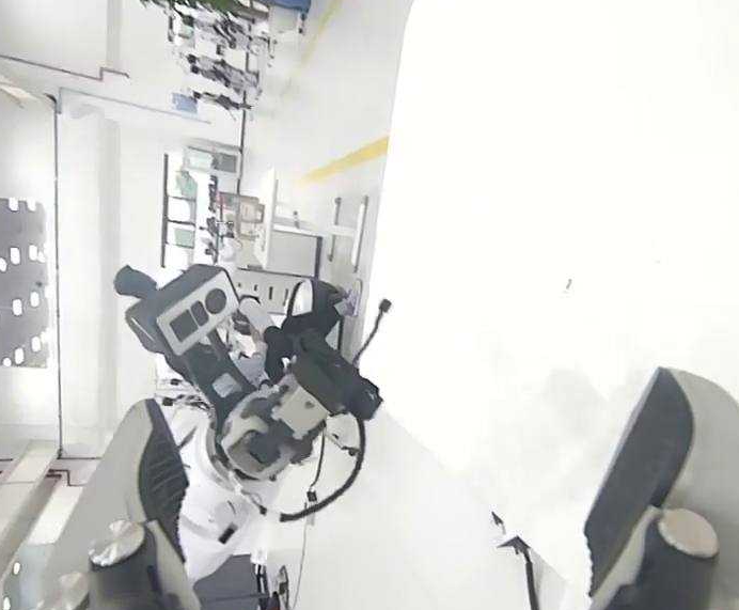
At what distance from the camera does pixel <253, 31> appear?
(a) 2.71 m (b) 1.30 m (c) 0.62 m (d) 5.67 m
(d) 5.67 m
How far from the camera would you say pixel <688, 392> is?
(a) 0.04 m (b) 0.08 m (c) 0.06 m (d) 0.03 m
(b) 0.08 m
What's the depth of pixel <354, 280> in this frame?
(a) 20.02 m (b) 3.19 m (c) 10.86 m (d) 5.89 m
(b) 3.19 m
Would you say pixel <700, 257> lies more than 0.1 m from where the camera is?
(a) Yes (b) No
(a) Yes
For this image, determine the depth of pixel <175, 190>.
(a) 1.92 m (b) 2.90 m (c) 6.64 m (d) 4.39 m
(c) 6.64 m
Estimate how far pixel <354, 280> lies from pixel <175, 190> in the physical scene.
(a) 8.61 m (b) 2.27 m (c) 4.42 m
(c) 4.42 m
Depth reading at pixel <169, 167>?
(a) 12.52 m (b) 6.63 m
(b) 6.63 m
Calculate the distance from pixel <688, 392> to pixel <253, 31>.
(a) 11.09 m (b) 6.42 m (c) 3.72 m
(b) 6.42 m
